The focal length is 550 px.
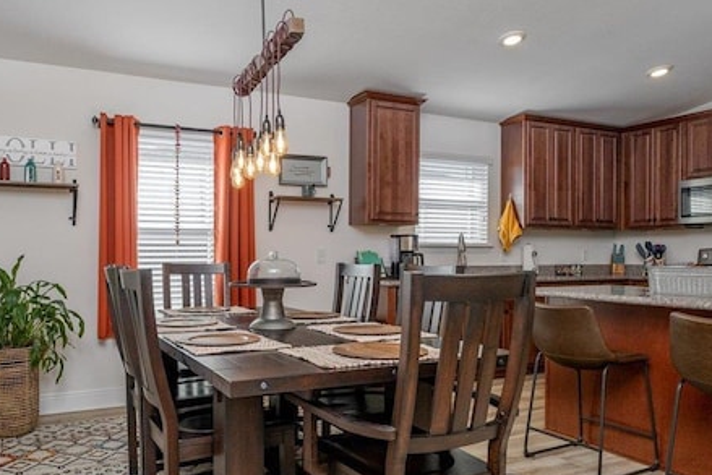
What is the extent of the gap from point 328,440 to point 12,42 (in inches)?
129

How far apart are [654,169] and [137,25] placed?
16.4ft

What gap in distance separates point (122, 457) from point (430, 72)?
11.6 feet

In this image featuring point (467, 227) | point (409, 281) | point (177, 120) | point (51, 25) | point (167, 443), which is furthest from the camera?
point (467, 227)

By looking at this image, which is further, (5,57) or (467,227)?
(467,227)

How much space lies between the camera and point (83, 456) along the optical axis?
292 cm

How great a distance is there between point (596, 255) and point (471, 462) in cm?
516

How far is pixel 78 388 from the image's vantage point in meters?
3.84

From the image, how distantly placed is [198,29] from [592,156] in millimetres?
4223

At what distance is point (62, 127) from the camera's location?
384 cm

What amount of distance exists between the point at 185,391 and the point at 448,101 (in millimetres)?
3669

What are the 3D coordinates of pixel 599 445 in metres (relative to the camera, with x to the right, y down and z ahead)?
(1.29, 1.11, 2.99)

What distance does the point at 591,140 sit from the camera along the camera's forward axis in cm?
594

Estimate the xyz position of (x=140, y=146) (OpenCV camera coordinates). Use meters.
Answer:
(-1.63, -0.68, 4.10)

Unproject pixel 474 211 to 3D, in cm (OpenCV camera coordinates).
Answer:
(119, -25, 575)

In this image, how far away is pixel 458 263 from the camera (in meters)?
5.49

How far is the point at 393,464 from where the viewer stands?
1.48 metres

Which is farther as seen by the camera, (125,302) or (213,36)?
(213,36)

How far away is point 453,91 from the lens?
4933 millimetres

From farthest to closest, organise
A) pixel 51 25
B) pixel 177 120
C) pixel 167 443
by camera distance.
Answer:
1. pixel 177 120
2. pixel 51 25
3. pixel 167 443

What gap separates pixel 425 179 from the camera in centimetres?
548

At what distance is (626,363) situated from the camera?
9.83ft

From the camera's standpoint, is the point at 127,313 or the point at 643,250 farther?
the point at 643,250
